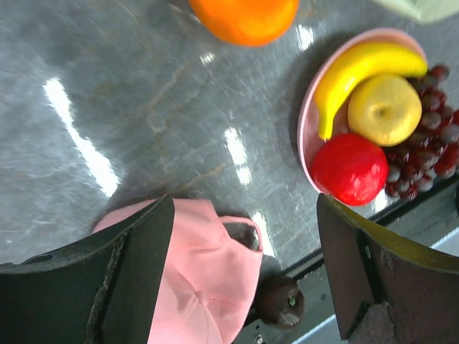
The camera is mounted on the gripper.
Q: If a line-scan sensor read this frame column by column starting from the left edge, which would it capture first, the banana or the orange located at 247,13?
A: the orange
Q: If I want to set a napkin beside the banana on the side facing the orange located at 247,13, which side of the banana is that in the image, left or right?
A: left
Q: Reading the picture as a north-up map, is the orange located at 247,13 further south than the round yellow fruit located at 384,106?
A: no
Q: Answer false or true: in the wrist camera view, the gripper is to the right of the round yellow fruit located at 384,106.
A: false
